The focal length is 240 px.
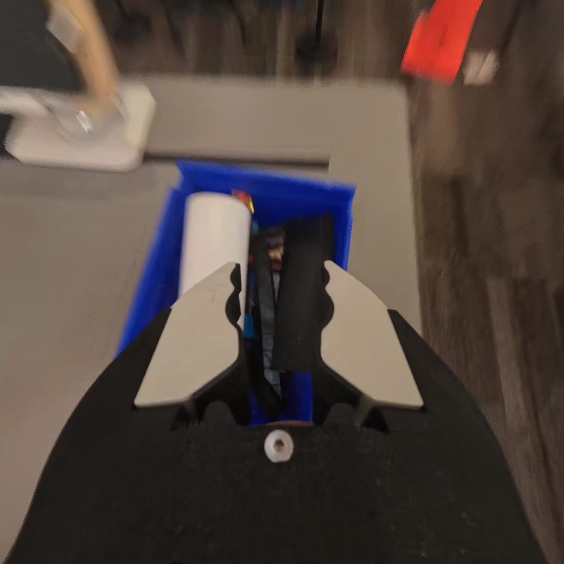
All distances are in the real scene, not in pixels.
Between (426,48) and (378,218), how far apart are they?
155.2 cm

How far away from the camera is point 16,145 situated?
41.0cm

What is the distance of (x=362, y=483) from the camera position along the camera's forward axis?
44mm

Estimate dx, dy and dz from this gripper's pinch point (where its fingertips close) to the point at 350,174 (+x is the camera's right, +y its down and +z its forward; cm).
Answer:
(11.4, -16.8, 25.1)

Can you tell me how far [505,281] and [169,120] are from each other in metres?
1.354

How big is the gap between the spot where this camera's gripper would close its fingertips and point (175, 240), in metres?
0.197

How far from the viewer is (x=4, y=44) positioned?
0.774ft

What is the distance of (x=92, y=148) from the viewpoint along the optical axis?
16.01 inches

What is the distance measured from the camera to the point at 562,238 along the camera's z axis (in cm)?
107.1

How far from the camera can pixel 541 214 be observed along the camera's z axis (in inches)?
43.38

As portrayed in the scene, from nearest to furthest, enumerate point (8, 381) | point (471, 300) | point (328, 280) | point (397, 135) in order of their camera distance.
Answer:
1. point (328, 280)
2. point (8, 381)
3. point (397, 135)
4. point (471, 300)

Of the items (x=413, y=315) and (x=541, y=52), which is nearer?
(x=413, y=315)

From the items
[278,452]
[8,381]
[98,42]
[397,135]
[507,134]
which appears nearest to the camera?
[278,452]

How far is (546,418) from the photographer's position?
0.897m

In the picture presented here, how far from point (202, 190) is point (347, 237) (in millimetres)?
203

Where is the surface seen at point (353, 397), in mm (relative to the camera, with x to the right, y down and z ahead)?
(19, 31, 64)

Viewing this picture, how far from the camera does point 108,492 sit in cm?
4.3

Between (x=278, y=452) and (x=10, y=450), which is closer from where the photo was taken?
(x=278, y=452)

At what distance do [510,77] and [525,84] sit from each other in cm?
8.2

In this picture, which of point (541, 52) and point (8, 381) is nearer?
point (8, 381)

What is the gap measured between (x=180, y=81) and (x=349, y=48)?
56.70 inches

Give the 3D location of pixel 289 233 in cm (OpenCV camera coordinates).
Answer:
(1.0, -6.5, 31.6)

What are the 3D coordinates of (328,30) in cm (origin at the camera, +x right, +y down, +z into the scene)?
(27.1, -147.0, 138.5)

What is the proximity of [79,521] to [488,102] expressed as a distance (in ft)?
6.331

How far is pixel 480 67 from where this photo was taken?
1.300 meters

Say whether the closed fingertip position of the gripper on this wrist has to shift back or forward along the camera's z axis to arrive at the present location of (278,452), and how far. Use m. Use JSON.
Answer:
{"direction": "back", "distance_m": 0.090}

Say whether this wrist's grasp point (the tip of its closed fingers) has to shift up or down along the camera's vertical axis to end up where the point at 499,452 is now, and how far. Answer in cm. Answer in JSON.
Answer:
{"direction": "down", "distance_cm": 4.7}
